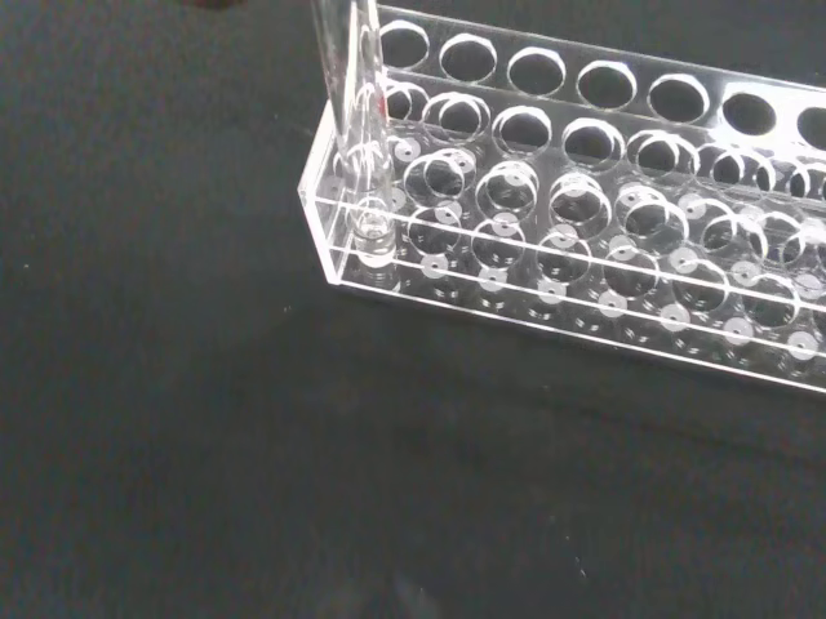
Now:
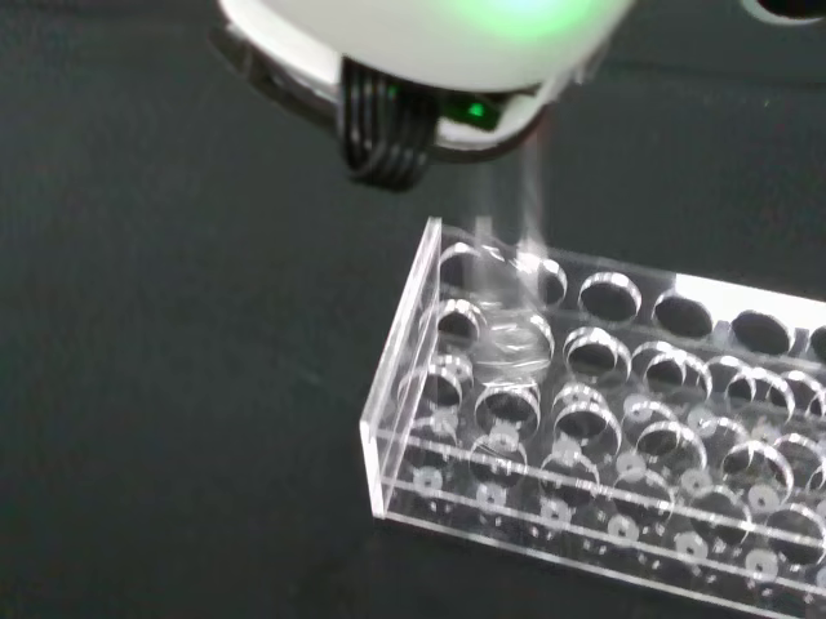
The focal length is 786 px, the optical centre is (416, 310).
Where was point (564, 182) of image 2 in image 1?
out of view
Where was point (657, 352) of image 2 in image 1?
[649, 136]
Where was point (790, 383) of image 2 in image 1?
[774, 163]
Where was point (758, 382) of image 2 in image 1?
[747, 163]
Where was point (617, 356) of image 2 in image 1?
[614, 143]
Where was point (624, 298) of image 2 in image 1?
[620, 84]
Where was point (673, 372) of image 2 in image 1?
[664, 155]
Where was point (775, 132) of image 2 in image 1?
out of view
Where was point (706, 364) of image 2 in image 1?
[699, 147]
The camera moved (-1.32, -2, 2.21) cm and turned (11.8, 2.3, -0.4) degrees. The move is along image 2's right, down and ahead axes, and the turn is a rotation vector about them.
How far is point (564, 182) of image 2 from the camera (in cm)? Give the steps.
In image 1: out of view, so can't triangulate
Estimated depth ≈ 38.3 cm
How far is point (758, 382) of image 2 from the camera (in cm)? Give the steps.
In image 1: (747, 163)
Lens distortion: small
Corrected for the turn = (747, 163) rotated by (-11.8, -2.3, 0.4) degrees = (706, 330)
Shift in x = 706 - 758 = -52 px
Pixels from centre = 706 - 416 = 290 px
Depth = (focal length * move right - pixels from centre * move ahead) / shift = (786 * (-1.32) - 290 * 2.21) / (-52) = (-1037.52 - 640.9) / (-52) = -1678.42 / (-52) = 32.3 cm
